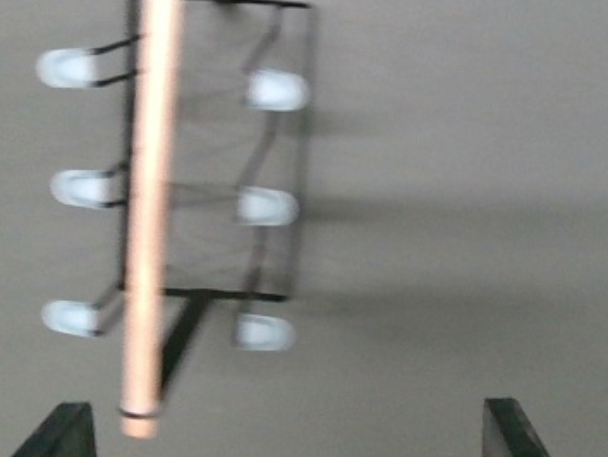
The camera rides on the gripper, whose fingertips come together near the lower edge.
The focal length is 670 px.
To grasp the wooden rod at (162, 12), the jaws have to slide left.
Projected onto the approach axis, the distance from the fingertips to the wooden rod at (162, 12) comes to 15.3 cm.
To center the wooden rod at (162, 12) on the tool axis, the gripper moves 6.8 cm left and 13.2 cm up.
